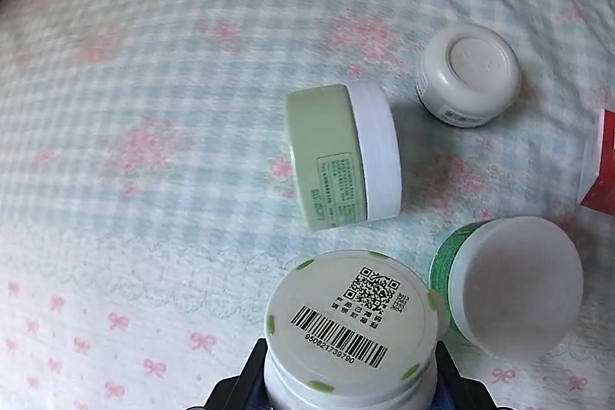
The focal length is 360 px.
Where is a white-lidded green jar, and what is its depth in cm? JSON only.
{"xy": [339, 128], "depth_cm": 15.5}
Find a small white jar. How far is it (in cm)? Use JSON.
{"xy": [469, 72], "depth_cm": 18.0}
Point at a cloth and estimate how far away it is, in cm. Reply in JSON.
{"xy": [112, 226], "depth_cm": 21.3}
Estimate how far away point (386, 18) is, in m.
0.221
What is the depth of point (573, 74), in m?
0.223
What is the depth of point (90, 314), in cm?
20.9
